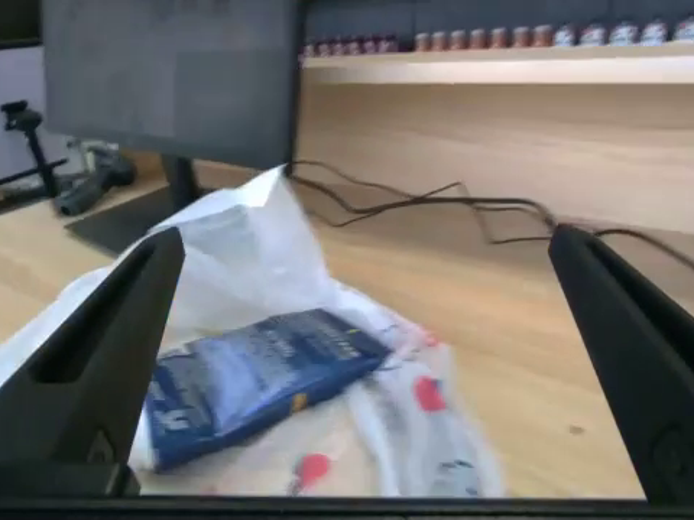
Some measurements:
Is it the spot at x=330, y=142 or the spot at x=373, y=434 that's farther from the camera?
the spot at x=330, y=142
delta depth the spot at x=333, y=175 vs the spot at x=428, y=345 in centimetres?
34.7 cm
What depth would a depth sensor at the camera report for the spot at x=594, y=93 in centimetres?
46.2 cm
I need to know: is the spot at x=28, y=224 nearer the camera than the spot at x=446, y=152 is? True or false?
false
